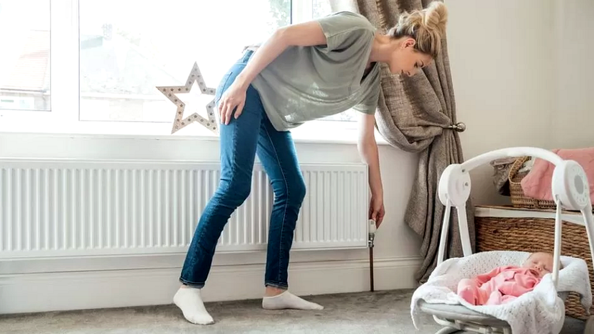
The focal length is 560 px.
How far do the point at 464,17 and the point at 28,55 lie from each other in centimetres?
189

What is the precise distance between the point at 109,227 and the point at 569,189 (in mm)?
1474

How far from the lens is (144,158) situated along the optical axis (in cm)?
212

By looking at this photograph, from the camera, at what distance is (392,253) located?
245cm

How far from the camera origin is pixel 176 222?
2.05m

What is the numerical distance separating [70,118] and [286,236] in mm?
977

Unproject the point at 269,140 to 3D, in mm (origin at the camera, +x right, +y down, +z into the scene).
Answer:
(-97, -96, 1983)

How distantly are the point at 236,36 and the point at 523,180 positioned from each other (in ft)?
4.35

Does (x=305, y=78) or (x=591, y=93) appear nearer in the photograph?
(x=305, y=78)

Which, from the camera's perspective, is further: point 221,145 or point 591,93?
point 591,93

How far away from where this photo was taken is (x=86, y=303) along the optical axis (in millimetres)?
2027

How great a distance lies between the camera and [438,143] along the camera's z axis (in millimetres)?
2402

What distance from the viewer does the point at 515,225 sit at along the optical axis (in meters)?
2.20

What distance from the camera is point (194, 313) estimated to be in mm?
1797

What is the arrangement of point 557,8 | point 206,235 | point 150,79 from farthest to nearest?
point 557,8, point 150,79, point 206,235

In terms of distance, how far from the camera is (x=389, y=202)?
246 centimetres

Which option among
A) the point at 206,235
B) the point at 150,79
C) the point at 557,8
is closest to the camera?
the point at 206,235

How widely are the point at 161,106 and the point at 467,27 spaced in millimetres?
1449

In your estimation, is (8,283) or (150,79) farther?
(150,79)

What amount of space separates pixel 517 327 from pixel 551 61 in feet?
6.22

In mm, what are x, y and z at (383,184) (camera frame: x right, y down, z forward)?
(382, 78, 2445)

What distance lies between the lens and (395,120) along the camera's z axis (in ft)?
7.68

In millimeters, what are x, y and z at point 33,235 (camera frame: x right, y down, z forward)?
(-902, 235, 1897)
